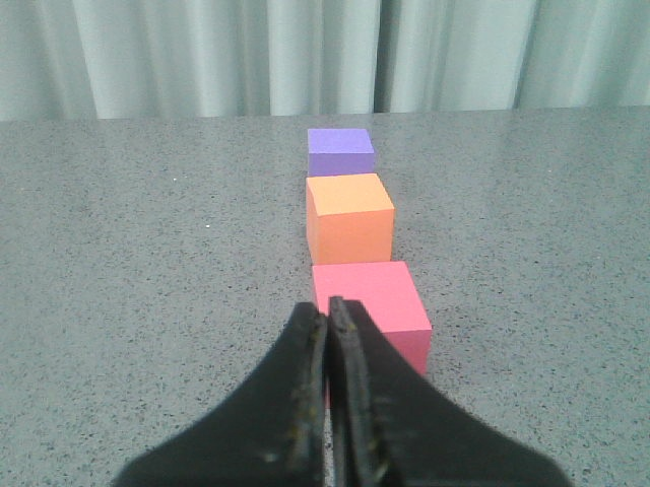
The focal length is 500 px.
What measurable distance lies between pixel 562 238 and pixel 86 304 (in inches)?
15.56

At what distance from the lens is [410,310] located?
278mm

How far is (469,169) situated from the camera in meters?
0.559

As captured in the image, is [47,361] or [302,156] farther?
[302,156]

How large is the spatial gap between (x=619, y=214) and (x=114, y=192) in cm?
49.4

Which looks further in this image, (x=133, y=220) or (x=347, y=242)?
(x=133, y=220)

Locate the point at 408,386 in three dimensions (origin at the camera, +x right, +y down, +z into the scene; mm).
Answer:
(13, 26, 80)

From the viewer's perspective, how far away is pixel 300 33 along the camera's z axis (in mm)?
647

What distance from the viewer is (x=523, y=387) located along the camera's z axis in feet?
1.020

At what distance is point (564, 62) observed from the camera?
2.413 feet

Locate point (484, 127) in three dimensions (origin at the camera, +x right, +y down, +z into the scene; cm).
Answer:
(21.1, -12.4, 66.2)

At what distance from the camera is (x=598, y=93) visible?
781 mm

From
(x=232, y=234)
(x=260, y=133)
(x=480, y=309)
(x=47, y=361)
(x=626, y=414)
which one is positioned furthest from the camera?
(x=260, y=133)

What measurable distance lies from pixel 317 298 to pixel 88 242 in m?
0.245

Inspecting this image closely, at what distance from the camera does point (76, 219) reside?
46.1 centimetres

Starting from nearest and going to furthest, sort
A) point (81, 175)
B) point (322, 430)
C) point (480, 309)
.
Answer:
point (322, 430), point (480, 309), point (81, 175)

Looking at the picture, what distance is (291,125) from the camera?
2.173 feet

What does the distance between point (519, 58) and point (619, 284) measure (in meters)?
0.412

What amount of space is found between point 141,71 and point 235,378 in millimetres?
493

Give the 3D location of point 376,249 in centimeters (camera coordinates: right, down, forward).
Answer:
(3.9, 2.2, 38.6)

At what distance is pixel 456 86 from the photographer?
0.736 meters

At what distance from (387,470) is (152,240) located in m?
0.406
